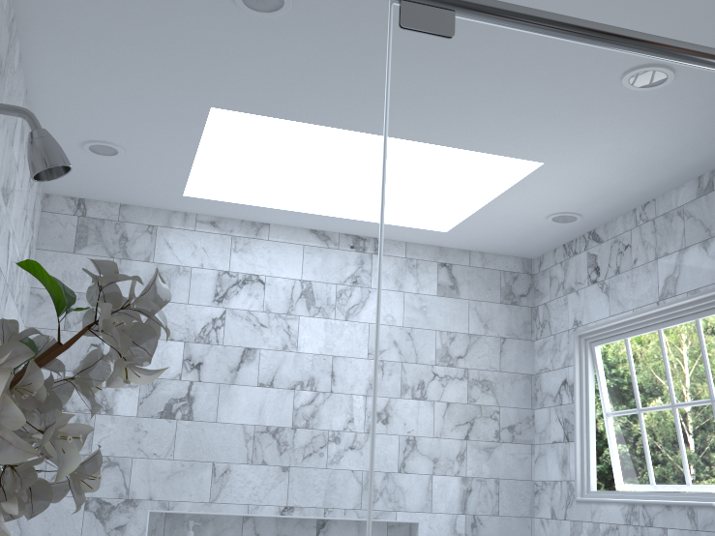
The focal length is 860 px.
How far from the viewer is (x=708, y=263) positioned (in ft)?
18.0

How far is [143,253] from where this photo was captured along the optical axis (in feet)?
20.7

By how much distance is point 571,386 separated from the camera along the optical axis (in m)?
5.72

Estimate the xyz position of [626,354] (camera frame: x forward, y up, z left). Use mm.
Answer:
(5632, -569, -1766)

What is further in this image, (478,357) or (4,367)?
(478,357)

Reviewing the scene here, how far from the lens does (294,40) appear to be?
5757mm

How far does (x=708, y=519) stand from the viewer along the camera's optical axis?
14.8 ft

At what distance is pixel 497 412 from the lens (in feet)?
19.2

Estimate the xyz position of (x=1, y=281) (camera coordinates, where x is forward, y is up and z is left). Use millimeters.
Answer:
(5308, -82, 2209)

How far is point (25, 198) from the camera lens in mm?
5856

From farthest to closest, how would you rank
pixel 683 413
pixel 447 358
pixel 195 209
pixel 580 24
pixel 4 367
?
pixel 195 209 > pixel 447 358 > pixel 683 413 > pixel 580 24 > pixel 4 367

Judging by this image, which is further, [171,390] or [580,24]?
[171,390]

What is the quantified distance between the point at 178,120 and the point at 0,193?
51.1 inches

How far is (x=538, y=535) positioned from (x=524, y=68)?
301 cm

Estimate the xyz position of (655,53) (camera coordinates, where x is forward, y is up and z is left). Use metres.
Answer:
(1.58, 0.39, -0.55)

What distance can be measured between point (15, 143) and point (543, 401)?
12.9ft

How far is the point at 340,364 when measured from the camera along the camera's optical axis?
5.96 metres

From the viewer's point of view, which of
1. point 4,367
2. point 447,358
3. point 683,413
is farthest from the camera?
point 447,358

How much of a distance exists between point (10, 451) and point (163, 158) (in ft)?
18.6

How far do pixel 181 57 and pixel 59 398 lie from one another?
531 cm

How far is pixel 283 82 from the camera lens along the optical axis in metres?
5.85

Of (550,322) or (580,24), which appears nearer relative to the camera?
(580,24)

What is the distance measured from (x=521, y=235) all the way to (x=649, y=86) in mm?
1383
